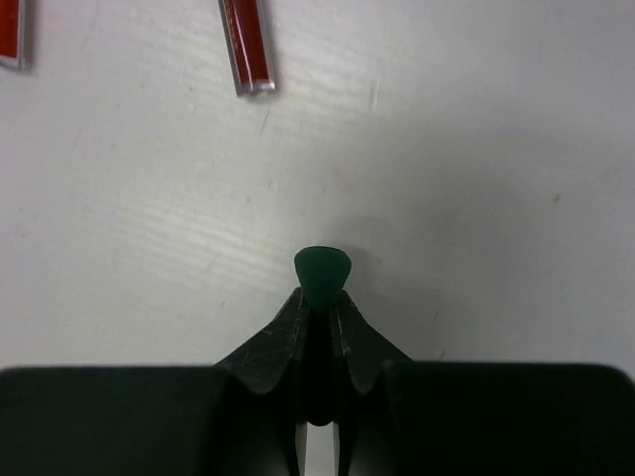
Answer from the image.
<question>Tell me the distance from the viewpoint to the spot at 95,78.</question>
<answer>14.6 cm</answer>
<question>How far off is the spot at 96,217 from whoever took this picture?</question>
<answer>15.7 cm</answer>
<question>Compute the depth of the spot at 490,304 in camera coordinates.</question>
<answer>15.0 cm</answer>
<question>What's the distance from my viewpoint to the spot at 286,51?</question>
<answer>13.8 cm</answer>
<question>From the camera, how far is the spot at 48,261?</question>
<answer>16.3 cm</answer>
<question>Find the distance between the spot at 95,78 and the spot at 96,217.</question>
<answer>5.0 cm</answer>
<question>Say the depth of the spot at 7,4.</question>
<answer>13.7 cm</answer>
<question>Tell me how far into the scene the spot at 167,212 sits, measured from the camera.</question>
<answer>15.4 cm</answer>
